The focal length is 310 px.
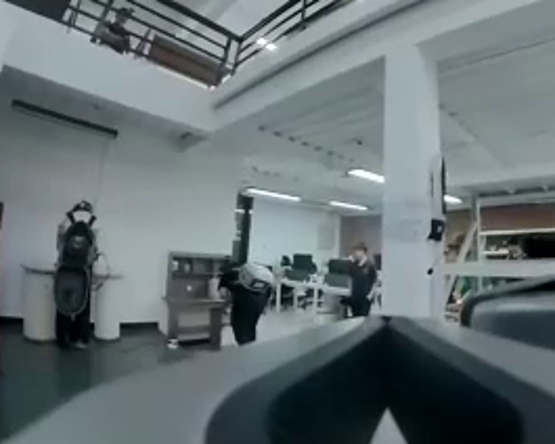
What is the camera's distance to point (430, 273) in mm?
1288

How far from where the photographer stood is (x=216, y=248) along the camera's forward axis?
188.50 inches

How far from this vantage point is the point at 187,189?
14.870 feet

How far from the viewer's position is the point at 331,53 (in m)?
1.95

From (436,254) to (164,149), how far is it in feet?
12.69

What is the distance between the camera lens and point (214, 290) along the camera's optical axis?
4.64m

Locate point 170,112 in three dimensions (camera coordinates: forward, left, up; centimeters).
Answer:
(310.5, 109.2, 103.5)

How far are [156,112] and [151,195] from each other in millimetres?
1444

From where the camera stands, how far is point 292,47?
7.193 ft

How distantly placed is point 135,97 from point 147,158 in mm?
1344

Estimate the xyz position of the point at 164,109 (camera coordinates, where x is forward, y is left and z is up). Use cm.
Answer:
(306.2, 114.3, 103.9)

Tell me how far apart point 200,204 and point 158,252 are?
865 millimetres

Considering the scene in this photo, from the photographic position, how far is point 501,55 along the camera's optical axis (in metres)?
1.58

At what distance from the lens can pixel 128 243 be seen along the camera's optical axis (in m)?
4.03

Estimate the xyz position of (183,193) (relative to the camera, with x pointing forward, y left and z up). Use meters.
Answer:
(4.488, 1.289, 0.361)

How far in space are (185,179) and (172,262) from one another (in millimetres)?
1117

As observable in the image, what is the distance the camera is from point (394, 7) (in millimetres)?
1491

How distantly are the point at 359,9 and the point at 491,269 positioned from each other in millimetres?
1725
